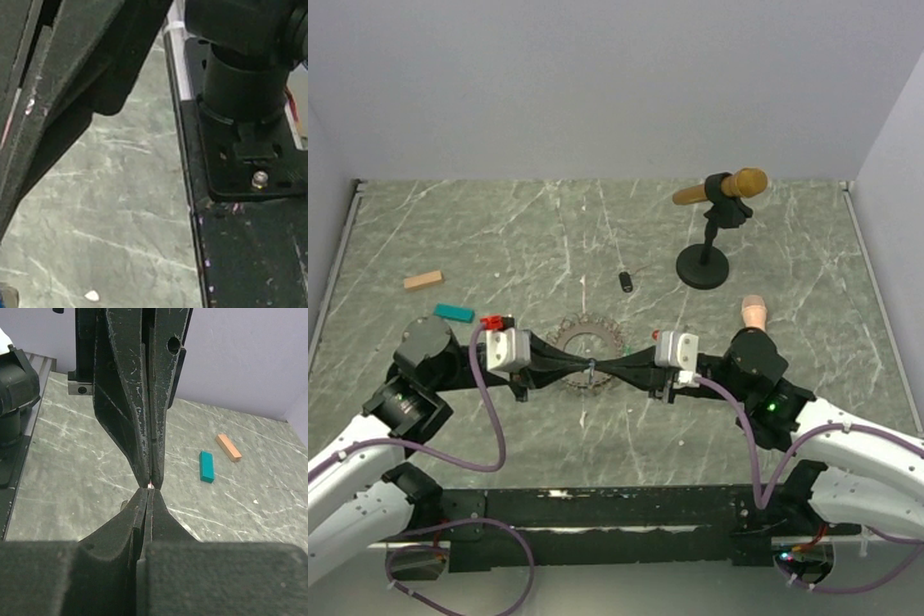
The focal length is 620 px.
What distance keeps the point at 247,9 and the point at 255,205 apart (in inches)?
5.58

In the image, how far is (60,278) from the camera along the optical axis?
1.432 feet

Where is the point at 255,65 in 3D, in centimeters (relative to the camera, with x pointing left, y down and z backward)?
(-7.0, -6.4, -49.4)

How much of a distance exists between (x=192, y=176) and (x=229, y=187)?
0.106ft

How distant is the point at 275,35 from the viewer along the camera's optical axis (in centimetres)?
45.2

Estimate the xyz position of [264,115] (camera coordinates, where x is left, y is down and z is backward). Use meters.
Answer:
(-0.082, -0.029, -0.533)

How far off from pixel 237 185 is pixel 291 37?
0.111 metres

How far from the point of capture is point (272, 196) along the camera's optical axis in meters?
0.493

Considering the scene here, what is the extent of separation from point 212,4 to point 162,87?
5.57 inches

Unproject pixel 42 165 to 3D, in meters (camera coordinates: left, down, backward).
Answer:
(0.032, 0.003, -0.177)

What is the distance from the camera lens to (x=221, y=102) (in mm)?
529

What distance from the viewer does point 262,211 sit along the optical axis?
48.9 cm

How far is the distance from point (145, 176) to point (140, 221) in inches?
1.80

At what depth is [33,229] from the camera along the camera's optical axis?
0.465 meters

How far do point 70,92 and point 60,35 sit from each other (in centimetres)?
2.0

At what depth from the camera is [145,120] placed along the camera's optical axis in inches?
21.93

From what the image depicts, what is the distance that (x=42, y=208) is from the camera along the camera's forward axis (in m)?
0.479

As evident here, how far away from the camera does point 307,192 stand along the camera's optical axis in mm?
498
